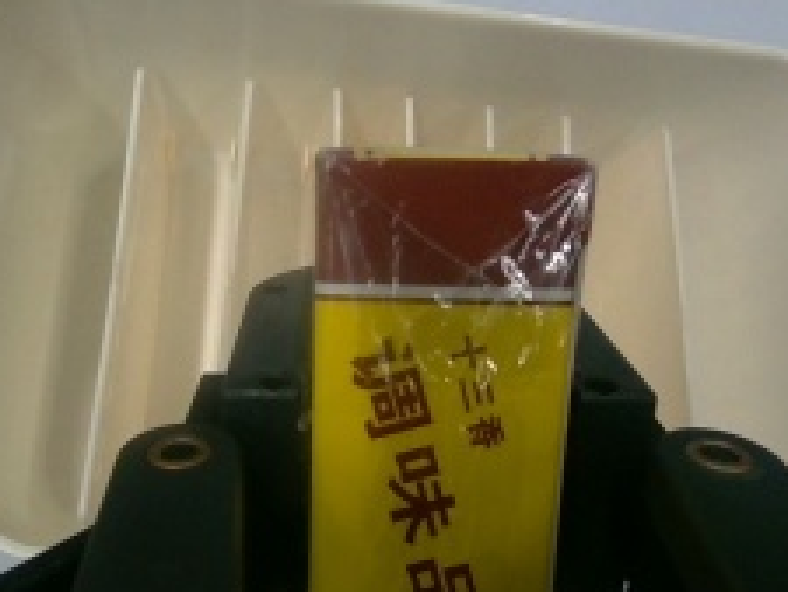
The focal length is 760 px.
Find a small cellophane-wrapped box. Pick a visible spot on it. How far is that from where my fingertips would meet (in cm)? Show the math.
Where the fingertips would meet: at (388, 345), depth ≈ 11.2 cm
Small cellophane-wrapped box: at (450, 232), depth ≈ 7.1 cm
Ahead = object depth − fingertip depth = 7.1 − 11.2 = -4.1 cm
Right of the fingertips ≈ 0.3 cm
Down from the fingertips ≈ -1.3 cm
Total distance = √(ahead² + right² + down²) = √((-4.1)² + 0.3² + (-1.3)²) = 4.3 cm
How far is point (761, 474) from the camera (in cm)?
7.1
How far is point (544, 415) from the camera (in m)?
0.072
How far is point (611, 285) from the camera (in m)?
0.248
